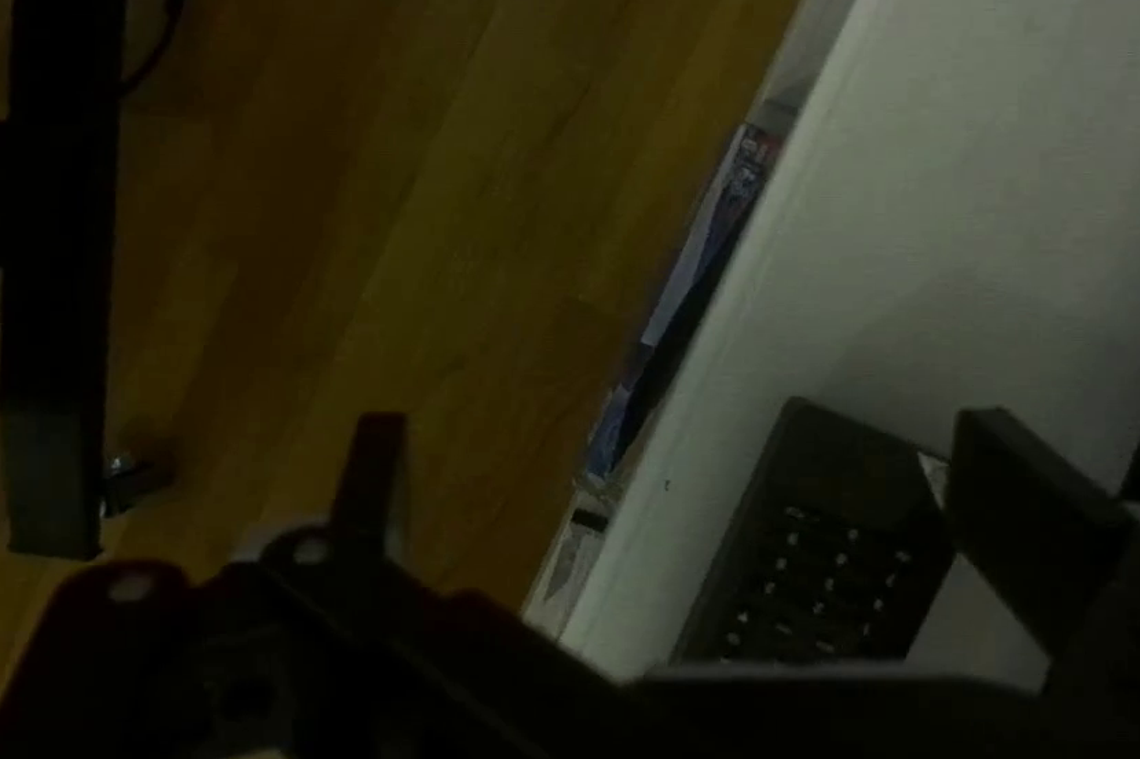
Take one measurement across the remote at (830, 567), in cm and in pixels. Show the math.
Physical size ~ 5.7 cm
Edges: (732, 524), (927, 610)
Apparent size = sqrt((927 - 732)**2 + (610 - 524)**2) = 213 px
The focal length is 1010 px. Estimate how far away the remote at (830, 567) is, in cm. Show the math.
Distance from the camera = focal length * physical size / apparent size = 1010 * 5.7 / 213 = 27.0 cm
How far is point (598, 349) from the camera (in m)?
0.90
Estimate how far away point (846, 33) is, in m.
0.28
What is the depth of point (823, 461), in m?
0.27
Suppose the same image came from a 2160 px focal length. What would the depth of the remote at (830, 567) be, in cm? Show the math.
Distance from the camera = focal length * physical size / apparent size = 2160 * 5.7 / 213 = 57.8 cm
